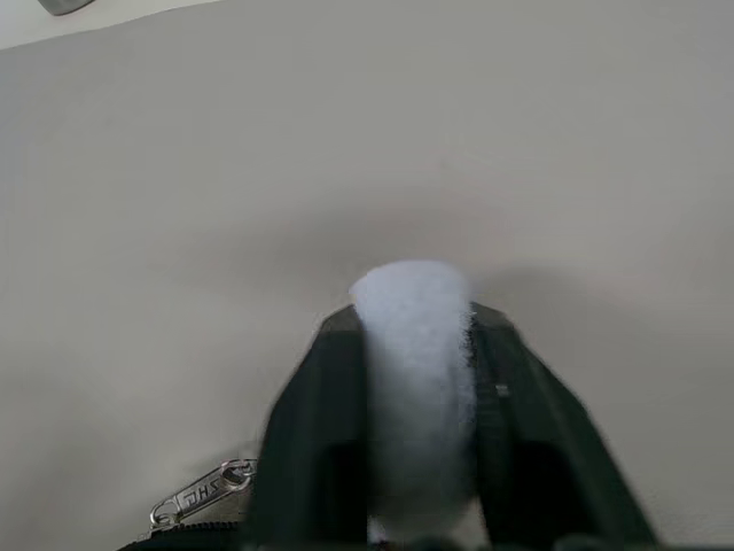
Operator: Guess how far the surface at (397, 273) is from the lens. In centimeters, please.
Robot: around 8.4 centimeters
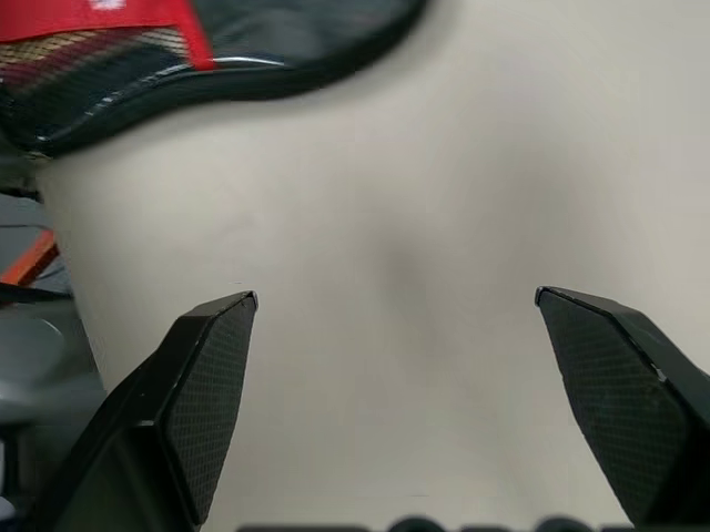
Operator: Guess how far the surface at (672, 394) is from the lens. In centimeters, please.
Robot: around 6.2 centimeters
